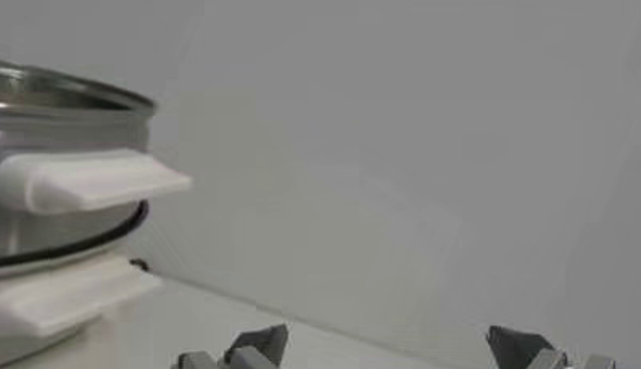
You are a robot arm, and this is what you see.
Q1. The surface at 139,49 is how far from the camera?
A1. 61.6 centimeters

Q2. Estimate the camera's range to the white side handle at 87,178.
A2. 24.8 centimeters

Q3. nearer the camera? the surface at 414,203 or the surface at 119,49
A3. the surface at 414,203

